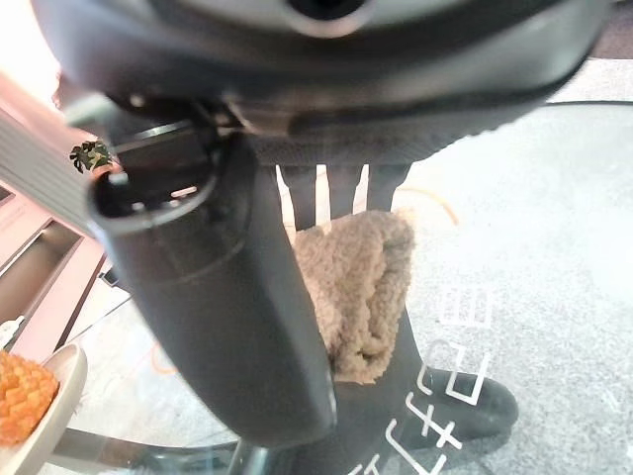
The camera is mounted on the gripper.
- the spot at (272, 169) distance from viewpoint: 0.072 meters.
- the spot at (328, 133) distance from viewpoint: 0.060 meters.
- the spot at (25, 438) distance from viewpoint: 0.300 meters.
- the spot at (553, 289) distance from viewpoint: 0.470 meters.
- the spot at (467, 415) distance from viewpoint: 0.116 meters.
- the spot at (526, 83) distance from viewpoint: 0.047 meters.
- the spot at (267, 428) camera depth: 0.088 meters.
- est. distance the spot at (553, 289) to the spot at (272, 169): 0.559 meters.
